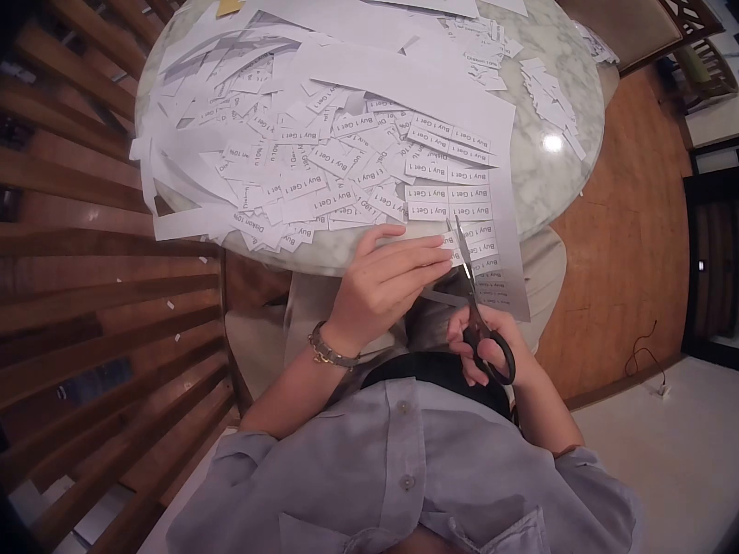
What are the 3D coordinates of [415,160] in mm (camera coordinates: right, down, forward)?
(40, -105, 240)

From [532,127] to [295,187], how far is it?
257 mm

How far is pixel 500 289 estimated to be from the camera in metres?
0.28

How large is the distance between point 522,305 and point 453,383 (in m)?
0.12

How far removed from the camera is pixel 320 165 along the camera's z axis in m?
0.24

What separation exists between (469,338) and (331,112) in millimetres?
249

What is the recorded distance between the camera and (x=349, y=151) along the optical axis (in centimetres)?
23.9

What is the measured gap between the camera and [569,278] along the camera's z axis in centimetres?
98.7

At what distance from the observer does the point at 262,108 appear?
0.767 feet

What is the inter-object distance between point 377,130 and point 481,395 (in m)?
0.31

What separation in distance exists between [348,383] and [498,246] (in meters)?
0.24

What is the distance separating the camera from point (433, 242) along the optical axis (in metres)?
0.23

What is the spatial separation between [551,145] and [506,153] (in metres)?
0.07

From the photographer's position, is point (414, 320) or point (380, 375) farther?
point (414, 320)

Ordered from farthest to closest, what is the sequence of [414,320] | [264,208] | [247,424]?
[414,320]
[247,424]
[264,208]

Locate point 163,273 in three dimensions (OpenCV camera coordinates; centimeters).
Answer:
(-89.4, -1.2, 99.8)

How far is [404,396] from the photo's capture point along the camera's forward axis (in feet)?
0.83

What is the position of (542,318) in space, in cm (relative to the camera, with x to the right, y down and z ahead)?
(25.1, 6.2, 35.6)

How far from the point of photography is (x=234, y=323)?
1.625 ft

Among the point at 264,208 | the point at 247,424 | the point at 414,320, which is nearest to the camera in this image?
the point at 264,208

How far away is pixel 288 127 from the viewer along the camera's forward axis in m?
0.23
